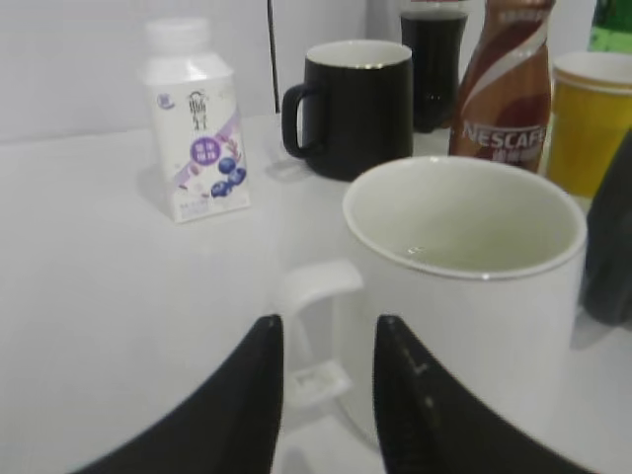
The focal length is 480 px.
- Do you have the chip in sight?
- No.
- depth check: pixel 65,102 vs pixel 173,246, which is farther
- Pixel 65,102.
- Do you have the cup in sight?
- Yes.
- Distance of pixel 239,182 from the lens?
- 333 mm.
